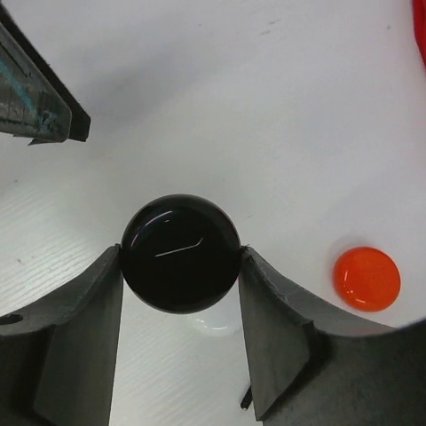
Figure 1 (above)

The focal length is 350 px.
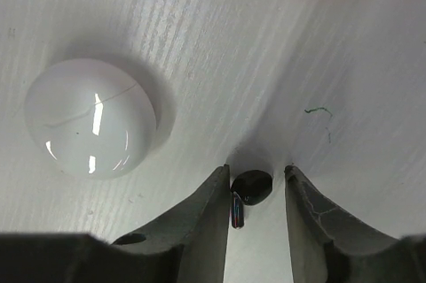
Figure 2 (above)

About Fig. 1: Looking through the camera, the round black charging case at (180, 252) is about 131 millimeters away.
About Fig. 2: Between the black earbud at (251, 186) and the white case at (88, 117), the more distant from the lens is the black earbud.
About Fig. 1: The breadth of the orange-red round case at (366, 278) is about 48 millimeters.
